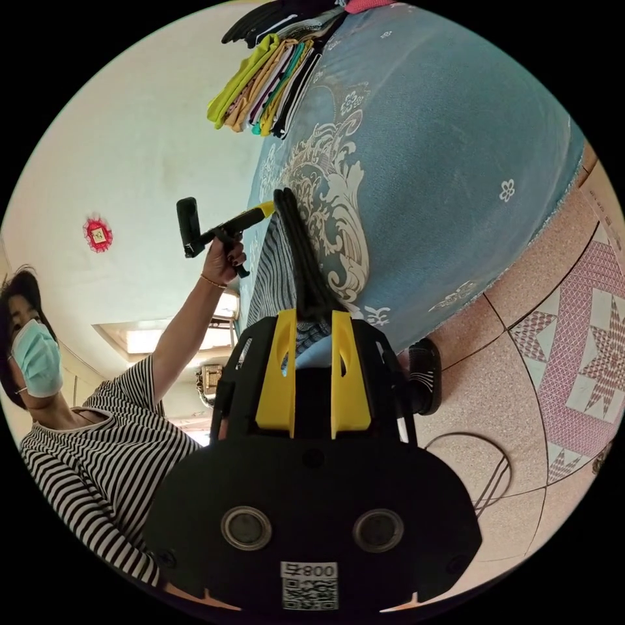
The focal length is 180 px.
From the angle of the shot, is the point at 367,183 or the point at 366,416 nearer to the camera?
the point at 366,416

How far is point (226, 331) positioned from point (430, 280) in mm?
2328

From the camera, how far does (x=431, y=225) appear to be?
0.120 meters

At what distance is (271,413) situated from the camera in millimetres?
62

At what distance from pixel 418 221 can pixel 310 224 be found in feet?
0.550

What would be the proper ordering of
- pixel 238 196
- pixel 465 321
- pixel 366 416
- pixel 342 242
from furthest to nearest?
1. pixel 238 196
2. pixel 465 321
3. pixel 342 242
4. pixel 366 416

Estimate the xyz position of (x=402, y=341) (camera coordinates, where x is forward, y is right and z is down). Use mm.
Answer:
(351, 184, 51)

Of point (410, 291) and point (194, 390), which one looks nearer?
point (410, 291)

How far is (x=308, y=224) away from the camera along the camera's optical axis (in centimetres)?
25.5

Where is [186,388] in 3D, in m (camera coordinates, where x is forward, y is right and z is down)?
(2.845, -2.461, 1.376)

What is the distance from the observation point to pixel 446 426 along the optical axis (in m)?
0.523

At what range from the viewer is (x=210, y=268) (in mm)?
347

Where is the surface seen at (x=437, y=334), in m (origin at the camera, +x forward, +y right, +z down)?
(0.585, 0.461, 0.065)

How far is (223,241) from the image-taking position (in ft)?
1.062

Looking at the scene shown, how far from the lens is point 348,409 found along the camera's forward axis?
64 mm

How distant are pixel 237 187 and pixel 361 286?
1063 millimetres

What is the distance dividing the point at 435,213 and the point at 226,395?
181mm

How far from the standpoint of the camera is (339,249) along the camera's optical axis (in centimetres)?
18.5

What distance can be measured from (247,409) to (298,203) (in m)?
0.325

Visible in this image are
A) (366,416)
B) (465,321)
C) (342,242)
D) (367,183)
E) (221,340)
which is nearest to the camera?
(366,416)

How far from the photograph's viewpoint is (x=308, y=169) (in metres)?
0.244

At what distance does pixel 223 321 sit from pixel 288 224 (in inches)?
69.48
